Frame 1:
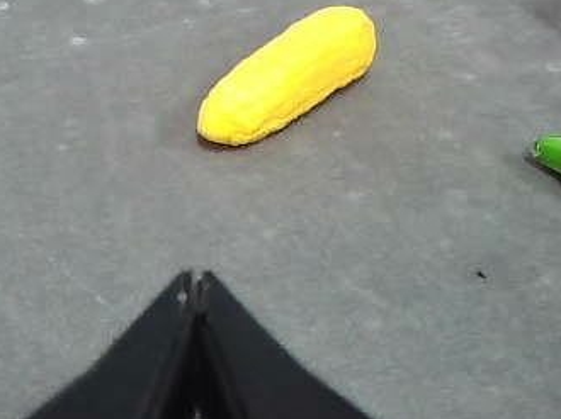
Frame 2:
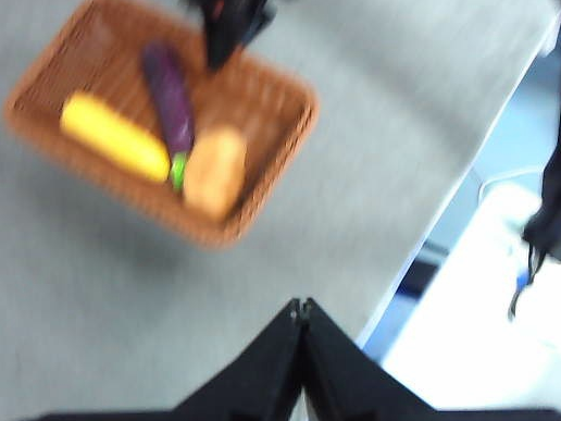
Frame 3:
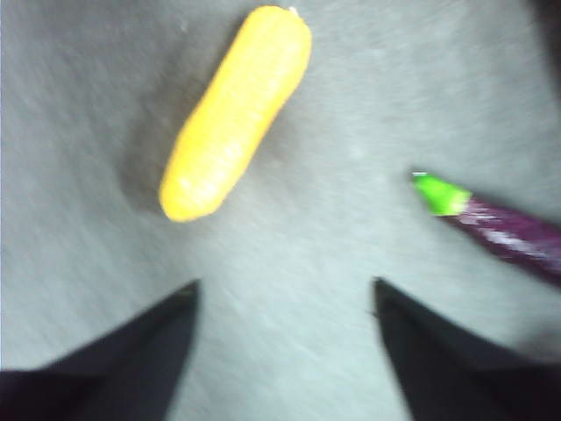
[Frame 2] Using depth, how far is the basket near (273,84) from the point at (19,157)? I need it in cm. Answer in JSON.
{"answer_cm": 29.9}
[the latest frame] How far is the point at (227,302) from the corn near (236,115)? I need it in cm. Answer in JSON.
{"answer_cm": 11.2}
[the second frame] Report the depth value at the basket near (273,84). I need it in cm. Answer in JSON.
{"answer_cm": 54.8}
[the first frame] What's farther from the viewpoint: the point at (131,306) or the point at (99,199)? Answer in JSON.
{"answer": "point at (99,199)"}
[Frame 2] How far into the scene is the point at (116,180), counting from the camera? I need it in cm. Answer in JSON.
{"answer_cm": 49.5}
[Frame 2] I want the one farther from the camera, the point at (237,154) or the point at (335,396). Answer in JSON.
{"answer": "point at (237,154)"}
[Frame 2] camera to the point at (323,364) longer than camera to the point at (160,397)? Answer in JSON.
{"answer": false}
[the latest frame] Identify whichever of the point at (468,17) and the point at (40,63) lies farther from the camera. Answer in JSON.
{"answer": "point at (468,17)"}
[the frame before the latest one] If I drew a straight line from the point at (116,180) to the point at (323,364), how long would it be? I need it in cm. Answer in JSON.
{"answer_cm": 44.0}
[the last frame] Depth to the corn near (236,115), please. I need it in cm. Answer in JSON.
{"answer_cm": 21.3}
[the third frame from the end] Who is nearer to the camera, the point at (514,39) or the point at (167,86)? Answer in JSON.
{"answer": "point at (167,86)"}
